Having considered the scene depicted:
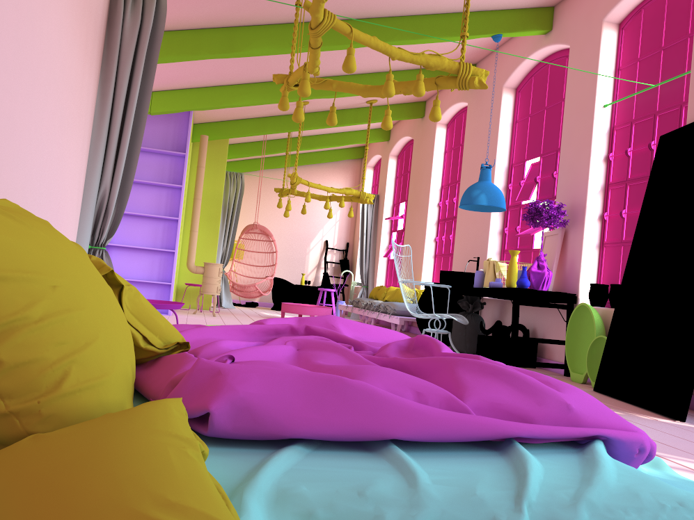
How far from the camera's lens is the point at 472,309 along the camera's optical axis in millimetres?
7502

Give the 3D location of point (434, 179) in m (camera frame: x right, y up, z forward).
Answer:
(1.48, 1.36, 10.46)

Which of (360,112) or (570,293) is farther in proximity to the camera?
(360,112)

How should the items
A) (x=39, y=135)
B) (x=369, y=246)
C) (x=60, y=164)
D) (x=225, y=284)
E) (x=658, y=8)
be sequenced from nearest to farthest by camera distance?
(x=39, y=135)
(x=60, y=164)
(x=658, y=8)
(x=225, y=284)
(x=369, y=246)

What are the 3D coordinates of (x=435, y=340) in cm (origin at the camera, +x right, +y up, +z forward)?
(33, -30, 233)

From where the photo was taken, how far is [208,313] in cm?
1027

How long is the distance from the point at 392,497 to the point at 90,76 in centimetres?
364

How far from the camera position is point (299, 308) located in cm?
1022

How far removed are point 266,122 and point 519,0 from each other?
4875 millimetres

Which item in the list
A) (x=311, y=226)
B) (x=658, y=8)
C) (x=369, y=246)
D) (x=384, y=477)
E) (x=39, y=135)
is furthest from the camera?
(x=311, y=226)

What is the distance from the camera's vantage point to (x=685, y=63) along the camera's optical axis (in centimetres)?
537

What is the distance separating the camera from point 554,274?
6.37 m

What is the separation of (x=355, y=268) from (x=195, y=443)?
13489mm

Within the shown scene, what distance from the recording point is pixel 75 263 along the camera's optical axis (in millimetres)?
1557

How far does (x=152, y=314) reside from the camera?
2169mm

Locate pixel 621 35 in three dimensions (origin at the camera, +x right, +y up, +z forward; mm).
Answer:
(2761, 2266, 6255)

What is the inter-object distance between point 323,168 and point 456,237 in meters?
6.48

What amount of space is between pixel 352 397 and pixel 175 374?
579 mm

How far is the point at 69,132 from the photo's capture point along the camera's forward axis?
3605mm

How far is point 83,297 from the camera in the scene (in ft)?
4.82

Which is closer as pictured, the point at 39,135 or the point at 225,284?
the point at 39,135

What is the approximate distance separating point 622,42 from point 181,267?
25.5 feet

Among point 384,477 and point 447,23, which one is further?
point 447,23
